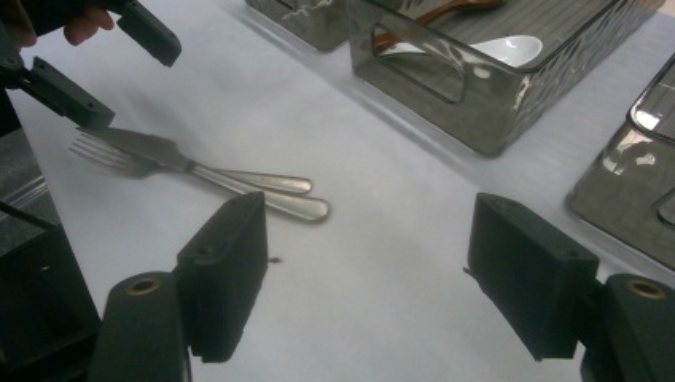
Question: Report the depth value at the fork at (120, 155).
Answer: about 27.7 cm

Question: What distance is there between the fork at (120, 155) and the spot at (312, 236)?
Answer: about 17.6 cm

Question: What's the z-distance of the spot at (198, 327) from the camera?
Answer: about 6.7 cm

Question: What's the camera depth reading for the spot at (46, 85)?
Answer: about 17.9 cm

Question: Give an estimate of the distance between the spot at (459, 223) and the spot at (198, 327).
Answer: about 18.8 cm

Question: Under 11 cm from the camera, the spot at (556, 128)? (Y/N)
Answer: N

